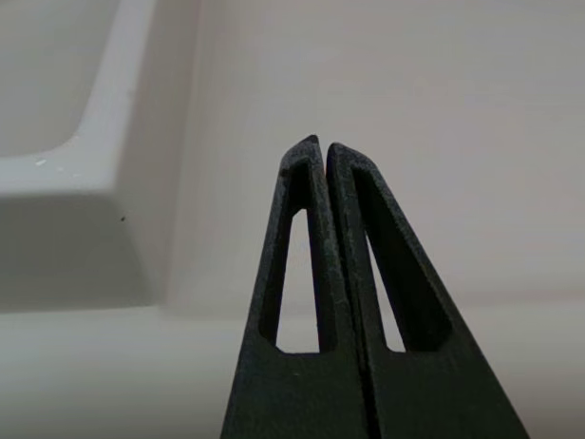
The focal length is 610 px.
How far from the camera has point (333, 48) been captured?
288 mm

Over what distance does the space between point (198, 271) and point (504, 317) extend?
0.323 feet

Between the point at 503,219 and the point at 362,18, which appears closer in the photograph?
the point at 503,219

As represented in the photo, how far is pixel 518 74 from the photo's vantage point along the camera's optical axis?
27.2 centimetres

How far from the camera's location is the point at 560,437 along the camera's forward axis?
179mm

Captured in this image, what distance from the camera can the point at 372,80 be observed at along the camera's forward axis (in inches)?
10.73

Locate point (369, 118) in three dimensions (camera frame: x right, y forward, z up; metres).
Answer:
(0.033, 0.257, 0.043)

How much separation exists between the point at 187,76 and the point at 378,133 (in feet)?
0.290

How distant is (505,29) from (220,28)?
0.141m

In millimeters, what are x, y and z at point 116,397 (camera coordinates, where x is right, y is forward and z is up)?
(-49, 172, -50)

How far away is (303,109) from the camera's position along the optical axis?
0.859 feet

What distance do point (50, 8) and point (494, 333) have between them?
0.327 m

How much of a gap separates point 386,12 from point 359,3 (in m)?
0.016

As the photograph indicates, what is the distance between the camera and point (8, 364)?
0.572 ft

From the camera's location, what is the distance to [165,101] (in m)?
0.224

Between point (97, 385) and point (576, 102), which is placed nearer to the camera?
point (97, 385)

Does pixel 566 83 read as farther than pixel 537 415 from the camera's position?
Yes

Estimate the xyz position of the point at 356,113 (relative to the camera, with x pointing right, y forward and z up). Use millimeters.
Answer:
(28, 259, 45)

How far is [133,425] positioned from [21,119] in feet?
0.660

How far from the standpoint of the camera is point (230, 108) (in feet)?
0.865

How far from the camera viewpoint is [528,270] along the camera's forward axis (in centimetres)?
20.6
